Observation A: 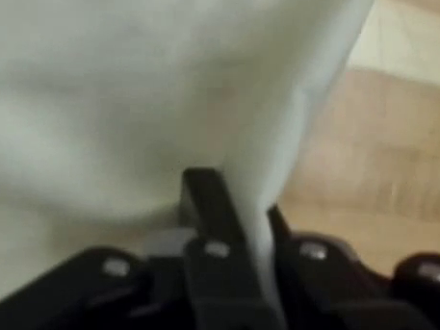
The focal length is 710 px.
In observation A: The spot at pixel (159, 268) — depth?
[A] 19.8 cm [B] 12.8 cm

B

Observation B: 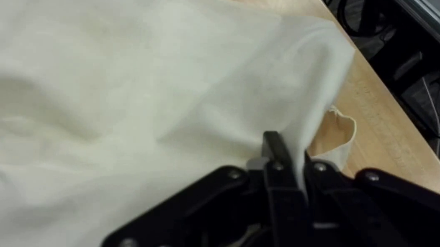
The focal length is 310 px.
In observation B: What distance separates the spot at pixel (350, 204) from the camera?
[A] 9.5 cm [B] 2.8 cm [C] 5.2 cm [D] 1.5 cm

A

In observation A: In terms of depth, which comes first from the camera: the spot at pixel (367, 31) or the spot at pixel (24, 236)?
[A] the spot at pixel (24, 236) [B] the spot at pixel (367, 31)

A

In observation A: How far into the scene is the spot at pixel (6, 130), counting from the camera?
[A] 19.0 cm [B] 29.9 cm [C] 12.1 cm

A

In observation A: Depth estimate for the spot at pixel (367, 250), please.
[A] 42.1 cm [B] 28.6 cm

B

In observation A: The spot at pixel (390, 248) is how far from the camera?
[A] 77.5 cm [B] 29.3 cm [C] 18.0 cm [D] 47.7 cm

B

